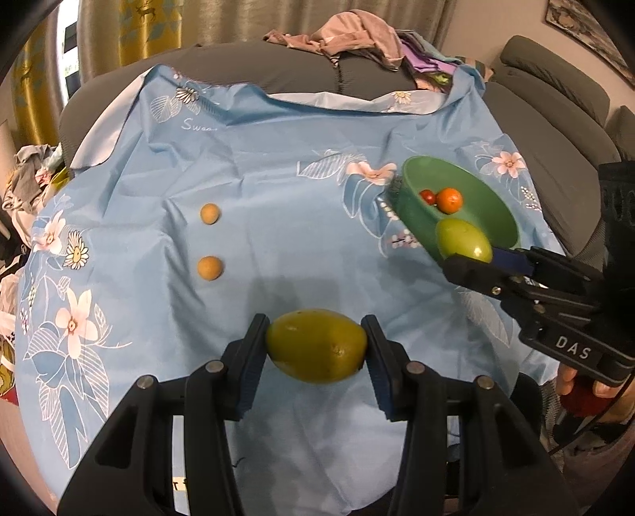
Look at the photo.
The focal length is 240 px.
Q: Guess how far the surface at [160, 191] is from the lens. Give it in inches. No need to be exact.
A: Around 12 inches
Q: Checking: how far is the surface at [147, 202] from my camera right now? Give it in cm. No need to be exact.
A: Around 26 centimetres
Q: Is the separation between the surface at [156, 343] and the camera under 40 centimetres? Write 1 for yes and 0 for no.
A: 1
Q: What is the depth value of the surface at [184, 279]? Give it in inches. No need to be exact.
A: Around 9 inches
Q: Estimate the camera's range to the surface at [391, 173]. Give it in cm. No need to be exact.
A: Around 37 centimetres
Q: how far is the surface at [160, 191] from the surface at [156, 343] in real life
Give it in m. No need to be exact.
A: Around 0.23 metres
